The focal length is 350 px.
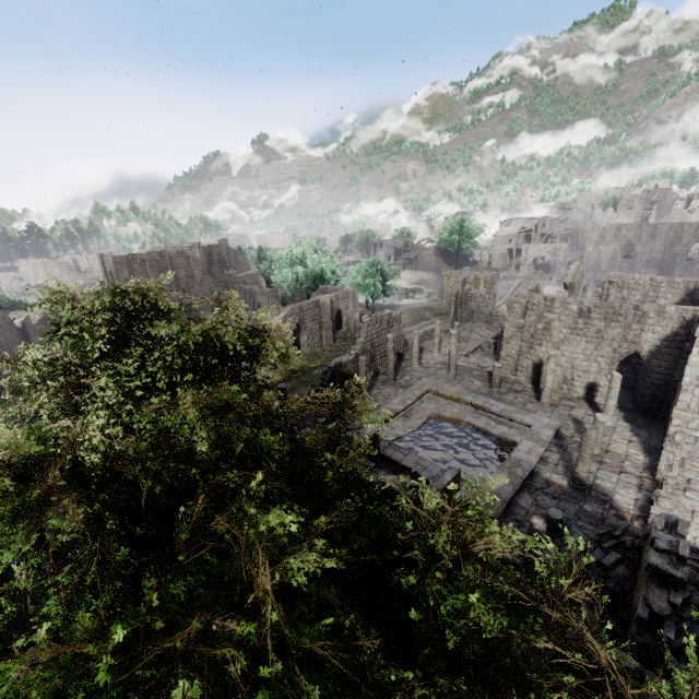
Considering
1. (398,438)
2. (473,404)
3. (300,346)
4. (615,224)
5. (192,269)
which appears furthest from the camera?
(615,224)

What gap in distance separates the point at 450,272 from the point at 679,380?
3215cm

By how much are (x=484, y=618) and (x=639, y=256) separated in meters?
73.4

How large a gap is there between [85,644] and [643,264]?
252 feet

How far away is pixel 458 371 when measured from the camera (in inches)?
1157

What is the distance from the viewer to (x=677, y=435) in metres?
17.0

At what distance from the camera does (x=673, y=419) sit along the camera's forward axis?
17266 millimetres

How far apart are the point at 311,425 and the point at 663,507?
18.1 m

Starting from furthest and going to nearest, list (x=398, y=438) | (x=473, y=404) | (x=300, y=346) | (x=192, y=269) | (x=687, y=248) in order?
(x=687, y=248) > (x=192, y=269) > (x=300, y=346) > (x=473, y=404) > (x=398, y=438)

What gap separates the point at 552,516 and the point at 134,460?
15.5 metres

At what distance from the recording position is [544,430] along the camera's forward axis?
20750mm

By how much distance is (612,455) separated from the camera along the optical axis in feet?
62.0

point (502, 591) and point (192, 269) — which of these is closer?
point (502, 591)

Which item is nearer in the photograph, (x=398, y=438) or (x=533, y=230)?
(x=398, y=438)

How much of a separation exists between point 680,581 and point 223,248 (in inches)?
2537

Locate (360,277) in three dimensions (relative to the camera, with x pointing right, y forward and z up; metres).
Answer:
(1.63, 49.75, 10.18)

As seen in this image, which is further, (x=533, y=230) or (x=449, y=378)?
(x=533, y=230)

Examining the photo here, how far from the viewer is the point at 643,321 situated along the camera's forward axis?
2111cm

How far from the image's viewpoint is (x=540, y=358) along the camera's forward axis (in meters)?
25.9

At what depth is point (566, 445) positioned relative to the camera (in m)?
19.9

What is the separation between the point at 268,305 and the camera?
47.4 meters

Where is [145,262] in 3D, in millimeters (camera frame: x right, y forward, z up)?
(-25717, 44125, 10962)

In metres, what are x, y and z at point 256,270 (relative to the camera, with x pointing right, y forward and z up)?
(-15.02, 56.22, 12.74)
